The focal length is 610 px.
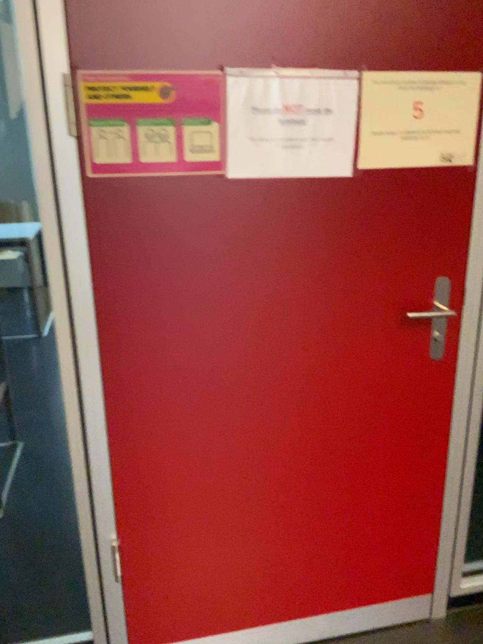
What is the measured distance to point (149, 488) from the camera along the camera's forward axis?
5.23 feet

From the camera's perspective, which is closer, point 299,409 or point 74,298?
point 74,298

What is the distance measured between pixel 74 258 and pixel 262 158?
1.57ft

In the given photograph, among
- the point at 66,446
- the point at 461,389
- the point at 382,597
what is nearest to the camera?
the point at 461,389

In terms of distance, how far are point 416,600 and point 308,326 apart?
3.30 ft

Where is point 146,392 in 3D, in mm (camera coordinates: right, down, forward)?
(-234, 172, 1504)

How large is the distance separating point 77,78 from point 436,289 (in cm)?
100

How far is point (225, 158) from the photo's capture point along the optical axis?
1363 mm

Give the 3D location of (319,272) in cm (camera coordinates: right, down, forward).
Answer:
(19, -12, 150)

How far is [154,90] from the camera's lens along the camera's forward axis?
1.28 metres

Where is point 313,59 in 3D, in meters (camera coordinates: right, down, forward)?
(0.16, -0.58, 1.33)

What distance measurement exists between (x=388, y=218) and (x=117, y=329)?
2.32 feet

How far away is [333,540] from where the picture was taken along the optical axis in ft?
5.84

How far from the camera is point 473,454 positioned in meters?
1.85

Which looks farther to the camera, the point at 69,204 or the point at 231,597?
the point at 231,597

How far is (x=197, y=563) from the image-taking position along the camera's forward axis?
1704mm

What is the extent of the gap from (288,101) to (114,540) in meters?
1.17

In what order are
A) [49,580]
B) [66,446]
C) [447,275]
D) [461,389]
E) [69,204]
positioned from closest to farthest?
[69,204], [447,275], [461,389], [49,580], [66,446]

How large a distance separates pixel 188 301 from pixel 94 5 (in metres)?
0.65

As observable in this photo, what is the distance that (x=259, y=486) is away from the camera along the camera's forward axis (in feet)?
5.45

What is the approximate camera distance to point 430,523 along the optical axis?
1846 millimetres

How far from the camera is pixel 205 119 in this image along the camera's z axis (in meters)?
1.32
